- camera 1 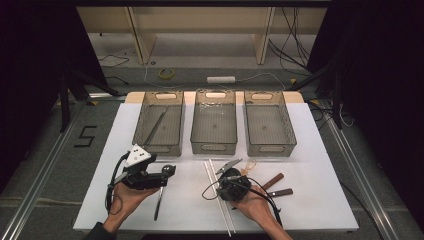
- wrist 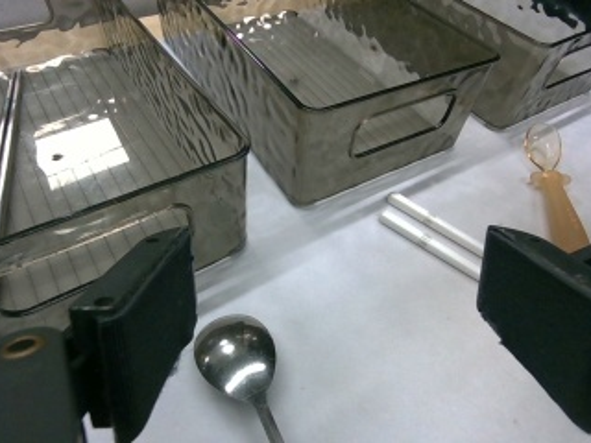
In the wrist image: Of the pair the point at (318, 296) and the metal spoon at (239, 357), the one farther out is the point at (318, 296).
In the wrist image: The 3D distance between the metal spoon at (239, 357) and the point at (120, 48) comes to 26.1cm.
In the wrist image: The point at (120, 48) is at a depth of 31.5cm.
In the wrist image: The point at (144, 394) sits 7.2cm from the camera.
